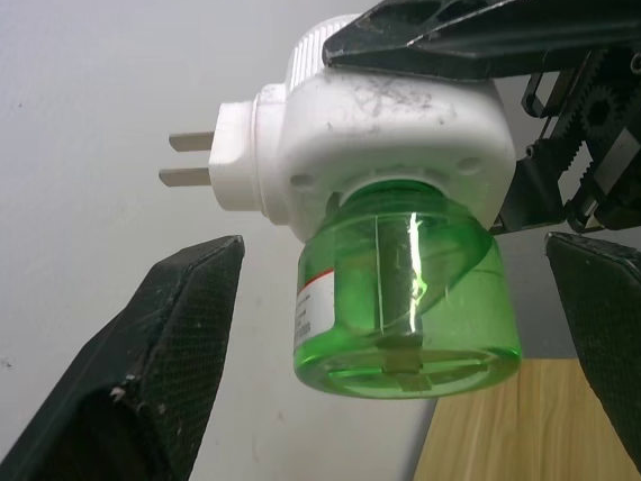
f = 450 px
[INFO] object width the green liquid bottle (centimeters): 4
